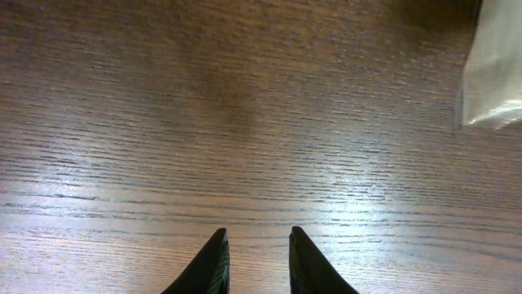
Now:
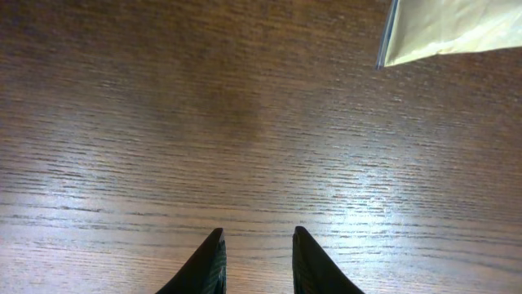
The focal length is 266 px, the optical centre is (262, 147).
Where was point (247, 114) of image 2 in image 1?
[245, 98]
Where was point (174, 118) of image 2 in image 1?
[169, 101]
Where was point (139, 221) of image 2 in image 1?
[135, 209]
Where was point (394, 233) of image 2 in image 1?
[395, 221]
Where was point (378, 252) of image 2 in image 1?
[379, 241]
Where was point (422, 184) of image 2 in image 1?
[425, 171]
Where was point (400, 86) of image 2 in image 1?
[403, 68]
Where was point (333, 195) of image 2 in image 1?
[333, 182]
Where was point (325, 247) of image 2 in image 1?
[324, 237]
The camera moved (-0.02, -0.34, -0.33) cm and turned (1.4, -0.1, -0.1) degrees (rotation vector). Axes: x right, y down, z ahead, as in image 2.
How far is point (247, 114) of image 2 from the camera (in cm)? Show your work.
In image 1: (245, 98)
Lens distortion: small
Corrected for the turn = (245, 98) rotated by (-1.4, 0.1, 0.1) degrees = (246, 105)
Disparity in y = 105 − 114 = -9 px, too small to triangulate
Estimated depth ≈ 10.6 cm
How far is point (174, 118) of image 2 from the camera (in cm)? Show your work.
In image 1: (169, 101)
Lens distortion: small
Corrected for the turn = (169, 101) rotated by (-1.4, 0.1, 0.1) degrees = (170, 108)
Disparity in y = 108 − 118 = -10 px
Pixels from centre = 108 − 147 = -39 px
Depth = (focal length × move down − pixels from centre × move ahead) / disparity = (266 × (-0.34) − (-39) × (-0.33)) / (-10) = (-90.44 − 12.87) / (-10) = -103.31 / (-10) = 10.3 cm
